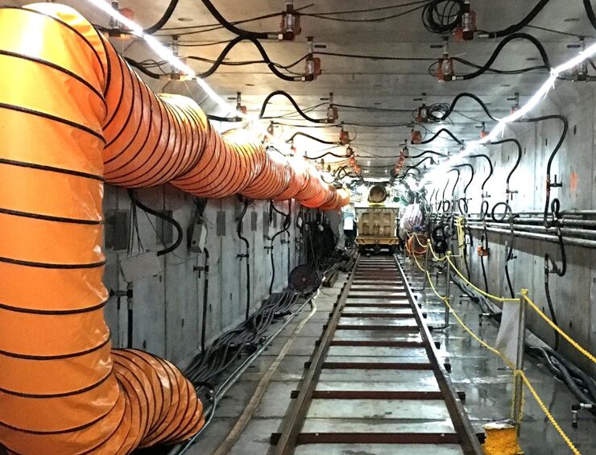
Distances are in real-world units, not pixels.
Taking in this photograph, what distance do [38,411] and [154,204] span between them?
366 centimetres

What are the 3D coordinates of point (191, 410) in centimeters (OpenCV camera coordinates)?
(-80, 137, 395)

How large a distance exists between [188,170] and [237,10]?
1640mm

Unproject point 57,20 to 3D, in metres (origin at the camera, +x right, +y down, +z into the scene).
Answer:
(-1.07, -0.92, 2.35)

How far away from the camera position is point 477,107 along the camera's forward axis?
9797 mm

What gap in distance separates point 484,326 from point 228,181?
5947 mm

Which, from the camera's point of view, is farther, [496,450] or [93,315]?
[496,450]

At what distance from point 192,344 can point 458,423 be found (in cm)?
364

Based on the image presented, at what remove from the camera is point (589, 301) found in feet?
21.6

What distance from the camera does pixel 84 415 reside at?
2.47 meters

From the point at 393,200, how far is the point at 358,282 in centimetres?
1851

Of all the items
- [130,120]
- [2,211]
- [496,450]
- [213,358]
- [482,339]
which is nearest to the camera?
[2,211]

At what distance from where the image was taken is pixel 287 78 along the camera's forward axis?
5.63m

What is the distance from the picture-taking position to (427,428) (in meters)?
4.91

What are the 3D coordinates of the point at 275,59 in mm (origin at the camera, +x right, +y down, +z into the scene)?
(-293, -2146, 6738)

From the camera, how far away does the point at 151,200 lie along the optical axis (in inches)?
226

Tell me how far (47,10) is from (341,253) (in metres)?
22.5

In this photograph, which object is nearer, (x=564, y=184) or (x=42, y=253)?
(x=42, y=253)

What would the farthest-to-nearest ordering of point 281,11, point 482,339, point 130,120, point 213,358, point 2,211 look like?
point 482,339
point 213,358
point 281,11
point 130,120
point 2,211

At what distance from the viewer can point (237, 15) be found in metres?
5.16

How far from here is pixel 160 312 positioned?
595 cm

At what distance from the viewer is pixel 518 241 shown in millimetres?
10031
